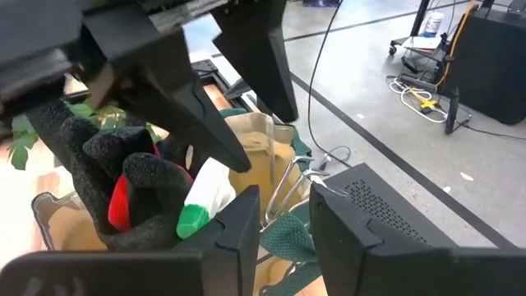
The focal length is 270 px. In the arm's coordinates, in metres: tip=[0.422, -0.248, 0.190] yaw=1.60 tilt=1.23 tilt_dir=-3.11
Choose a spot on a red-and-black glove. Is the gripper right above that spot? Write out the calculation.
Red-and-black glove: pixel (123, 190)
Going straight down, the gripper lands at: (280, 277)
Offset right in the picture ≈ -0.092 m
Offset up in the picture ≈ 0.033 m
Picture right, in the arm's axes = (cos(yaw), sin(yaw)) = (cos(1.60), sin(1.60)) = (-0.029, 1.000)
Picture up, in the arm's axes = (-sin(yaw), cos(yaw)) = (-1.000, -0.029)
Move = offset right × picture right + offset up × picture up = -0.092 × (-0.029, 1.000) + 0.033 × (-1.000, -0.029) = (-0.030, -0.093) m
Target = tip + move = (0.422, -0.248) + (-0.030, -0.093) = (0.392, -0.341) m
Distance to move = √((-0.030)² + (-0.093)²) = 0.098 m
Lined up (within 0.02 m)? 0.098 ≥ 0.02, so no
